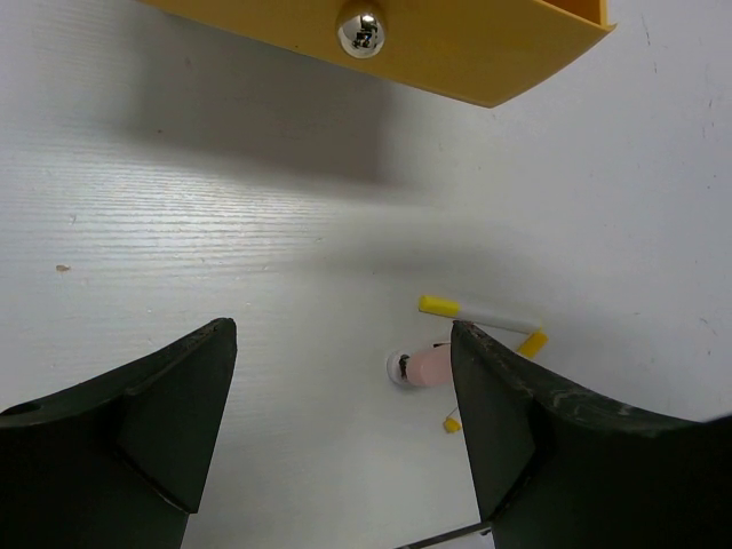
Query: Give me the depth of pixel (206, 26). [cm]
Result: About 30.1 centimeters
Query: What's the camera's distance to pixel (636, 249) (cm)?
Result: About 46.6 centimeters
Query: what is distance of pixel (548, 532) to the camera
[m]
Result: About 0.077 meters
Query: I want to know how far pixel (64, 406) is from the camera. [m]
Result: About 0.075 meters
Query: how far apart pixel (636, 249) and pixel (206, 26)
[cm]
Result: About 45.0 centimeters
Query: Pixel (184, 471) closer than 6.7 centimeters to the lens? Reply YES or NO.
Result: NO
